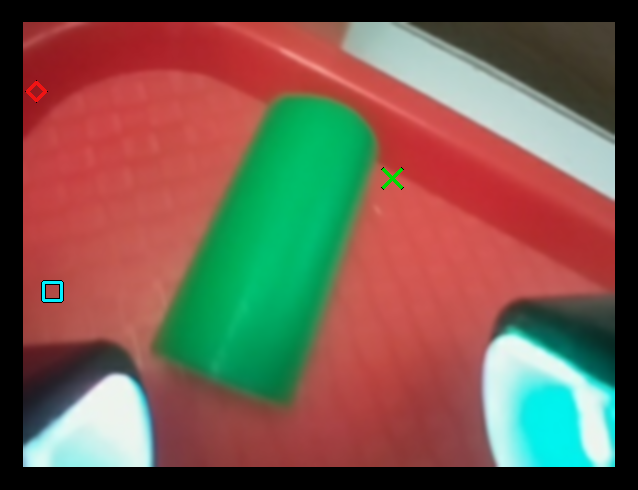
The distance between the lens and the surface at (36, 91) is 127 millimeters.
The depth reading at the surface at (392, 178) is 150 millimeters.
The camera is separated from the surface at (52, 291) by 122 millimeters.
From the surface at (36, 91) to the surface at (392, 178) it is 111 millimeters.
